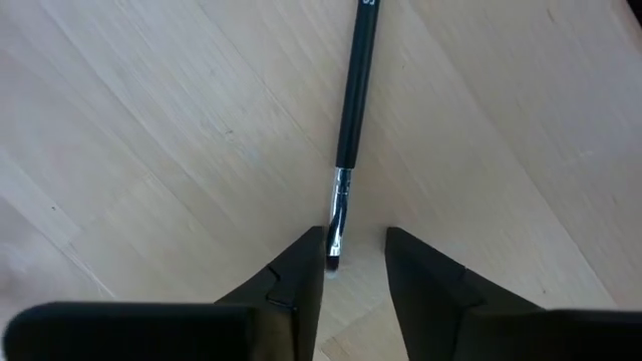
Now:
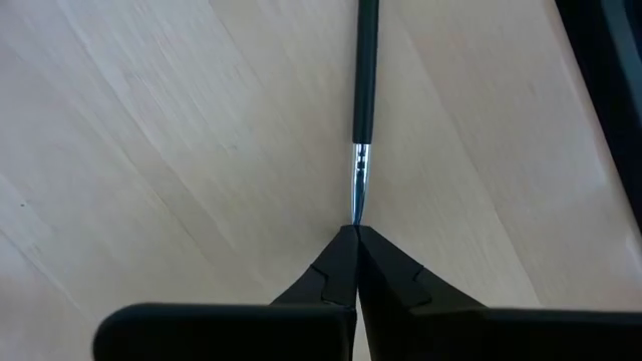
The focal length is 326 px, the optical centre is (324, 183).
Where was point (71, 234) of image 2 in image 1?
[97, 231]
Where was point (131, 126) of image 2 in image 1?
[131, 122]
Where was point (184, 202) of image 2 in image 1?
[191, 192]
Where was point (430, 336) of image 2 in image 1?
on the gripper
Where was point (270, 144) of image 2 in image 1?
[267, 124]
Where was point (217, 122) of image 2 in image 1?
[210, 108]
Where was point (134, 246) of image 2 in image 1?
[153, 239]
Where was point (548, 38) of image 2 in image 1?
out of view
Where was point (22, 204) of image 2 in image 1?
[52, 206]
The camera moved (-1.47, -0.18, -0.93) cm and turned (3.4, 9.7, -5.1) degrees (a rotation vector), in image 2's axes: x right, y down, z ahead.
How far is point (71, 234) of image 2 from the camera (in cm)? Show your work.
Same point in image 1: (97, 231)
Lens distortion: small
With the camera's turn undone = (97, 231) rotated by (-3.4, -9.7, 5.1) degrees = (-5, 233)
Shift in x = -5 − 71 = -76 px
Pixels from centre = -5 − 324 = -329 px
Depth = (focal length × move right − pixels from centre × move ahead) ÷ shift = (326 × (-1.47) − (-329) × (-0.93)) ÷ (-76) = (-479.22 − 305.97) ÷ (-76) = -785.19 ÷ (-76) = 10.3 cm
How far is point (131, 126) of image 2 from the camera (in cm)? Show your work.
Same point in image 1: (131, 122)
Lens distortion: small
With the camera's turn undone = (131, 122) rotated by (-3.4, -9.7, 5.1) degrees = (57, 114)
Shift in x = 57 − 131 = -74 px
Pixels from centre = 57 − 324 = -267 px
Depth = (focal length × move right − pixels from centre × move ahead) ÷ shift = (326 × (-1.47) − (-267) × (-0.93)) ÷ (-74) = (-479.22 − 248.31) ÷ (-74) = -727.53 ÷ (-74) = 9.8 cm
